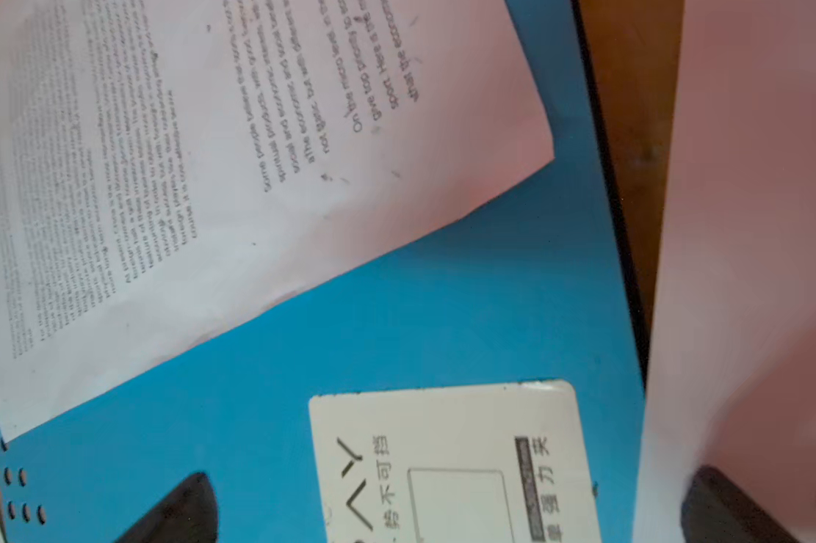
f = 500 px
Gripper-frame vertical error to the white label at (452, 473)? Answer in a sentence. For the arm to point straight at the white label at (452, 473), its up/down shift in the gripper's own frame is 2.3 centimeters down.
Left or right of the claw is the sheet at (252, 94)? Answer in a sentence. To grasp the sheet at (252, 94), the jaws have to slide left.
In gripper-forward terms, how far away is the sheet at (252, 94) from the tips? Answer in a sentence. Counting only the direction the gripper points, the sheet at (252, 94) is ahead of the jaw tips by 9.7 centimeters.
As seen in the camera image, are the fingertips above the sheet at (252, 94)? No.
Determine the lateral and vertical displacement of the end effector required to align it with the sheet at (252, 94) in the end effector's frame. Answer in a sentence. To center the sheet at (252, 94) on the tool axis, the gripper moves 6.3 centimeters left and 4.8 centimeters up.
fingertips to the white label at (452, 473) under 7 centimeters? yes
